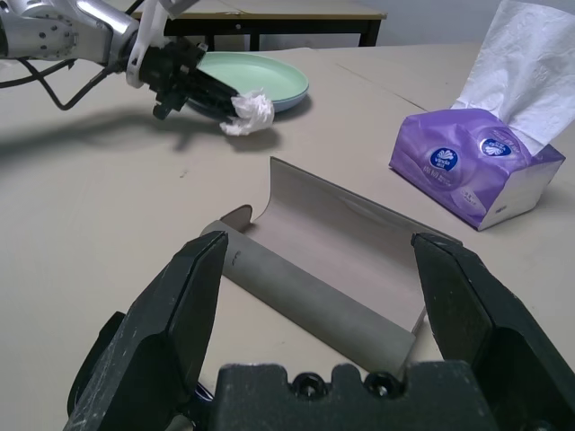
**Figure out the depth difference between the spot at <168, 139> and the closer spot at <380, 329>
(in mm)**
The additional distance from the camera to the spot at <168, 139>, beyond the spot at <380, 329>, is 199 millimetres.

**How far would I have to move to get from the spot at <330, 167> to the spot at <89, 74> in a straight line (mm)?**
The distance separating the spot at <330, 167> and the spot at <89, 74> is roughly 403 millimetres.

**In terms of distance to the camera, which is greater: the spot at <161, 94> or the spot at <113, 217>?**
Between the spot at <161, 94> and the spot at <113, 217>, the one lying at greater depth is the spot at <161, 94>.

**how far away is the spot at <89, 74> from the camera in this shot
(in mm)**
The distance from the camera to the spot at <89, 74> comes out to 526 millimetres.

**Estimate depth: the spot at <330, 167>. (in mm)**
The camera is separated from the spot at <330, 167> by 384 millimetres.

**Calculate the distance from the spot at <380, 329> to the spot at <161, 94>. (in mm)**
As the crow flies, the spot at <380, 329> to the spot at <161, 94> is 311 millimetres.

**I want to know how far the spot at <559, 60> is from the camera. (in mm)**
The spot at <559, 60> lies at roughly 292 millimetres from the camera.

